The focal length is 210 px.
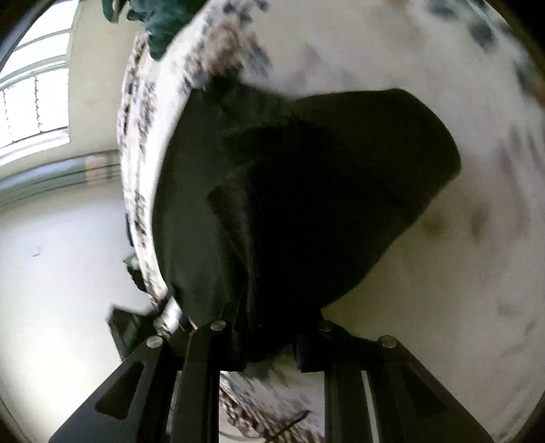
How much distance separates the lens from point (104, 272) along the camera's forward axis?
5.306 feet

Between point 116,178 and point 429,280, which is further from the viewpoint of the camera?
point 116,178

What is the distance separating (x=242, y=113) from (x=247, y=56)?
3.38 inches

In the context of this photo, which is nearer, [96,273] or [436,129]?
[436,129]

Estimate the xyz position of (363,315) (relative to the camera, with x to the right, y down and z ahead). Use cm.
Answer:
(7.2, 6.6, 14.4)

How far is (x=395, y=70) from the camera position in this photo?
0.280 ft

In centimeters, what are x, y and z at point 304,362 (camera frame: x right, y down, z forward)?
(1.2, 4.8, 6.6)

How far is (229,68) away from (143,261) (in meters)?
0.74

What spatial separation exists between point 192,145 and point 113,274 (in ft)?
7.29

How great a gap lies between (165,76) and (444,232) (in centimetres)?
53.4

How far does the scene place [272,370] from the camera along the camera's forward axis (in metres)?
0.24

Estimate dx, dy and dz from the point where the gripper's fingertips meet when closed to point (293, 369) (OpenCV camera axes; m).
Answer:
(0.025, 0.130, 0.083)

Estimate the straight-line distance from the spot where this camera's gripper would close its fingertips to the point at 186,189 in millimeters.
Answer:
137

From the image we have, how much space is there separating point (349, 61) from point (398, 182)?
94 mm

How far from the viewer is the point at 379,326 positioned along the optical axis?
135 millimetres

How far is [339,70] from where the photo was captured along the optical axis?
11.2cm

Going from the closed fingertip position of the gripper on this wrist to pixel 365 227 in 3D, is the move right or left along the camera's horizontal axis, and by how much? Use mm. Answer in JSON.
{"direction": "right", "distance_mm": 52}

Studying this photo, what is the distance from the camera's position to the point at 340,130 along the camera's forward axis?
110mm

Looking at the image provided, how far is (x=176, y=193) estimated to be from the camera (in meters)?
0.21

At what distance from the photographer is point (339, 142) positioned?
4.36 inches

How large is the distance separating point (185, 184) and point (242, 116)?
91 mm

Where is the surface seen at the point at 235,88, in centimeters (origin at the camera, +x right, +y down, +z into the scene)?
(-3.6, -14.3, 17.3)

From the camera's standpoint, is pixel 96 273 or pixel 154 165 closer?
pixel 154 165

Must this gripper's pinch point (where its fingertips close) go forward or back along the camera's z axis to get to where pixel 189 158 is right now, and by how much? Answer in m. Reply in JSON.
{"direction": "forward", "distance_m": 0.061}

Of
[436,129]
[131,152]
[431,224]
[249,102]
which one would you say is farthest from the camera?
[131,152]

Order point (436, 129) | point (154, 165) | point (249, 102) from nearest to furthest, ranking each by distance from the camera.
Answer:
point (436, 129)
point (249, 102)
point (154, 165)

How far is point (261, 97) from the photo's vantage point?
159 millimetres
